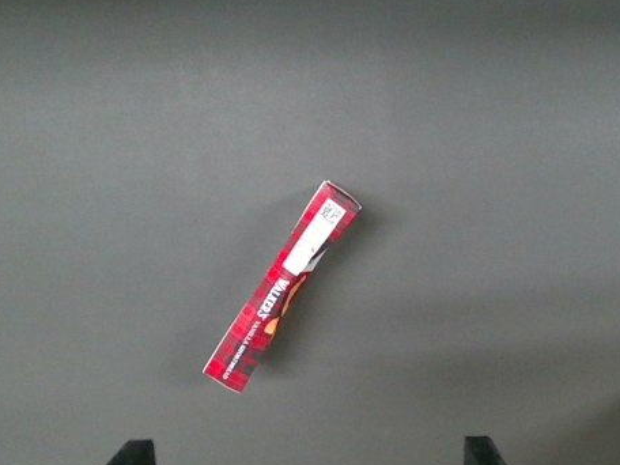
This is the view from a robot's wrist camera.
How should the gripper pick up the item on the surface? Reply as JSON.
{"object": "long narrow box", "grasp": "across its narrow width, near the middle", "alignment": "rotate the jaws to match its diagonal angle", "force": "gentle, to avoid crushing it"}
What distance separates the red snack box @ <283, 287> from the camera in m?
0.495 m
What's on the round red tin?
It's not a round tin but a long, narrow box, with a plaid pattern, white lettering and a white label.
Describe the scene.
A long, narrow red plaid box with white lettering and a white label lies diagonally on a plain grey surface. Two dark gripper tips show at the bottom edge, and soft shadows fall to the right.
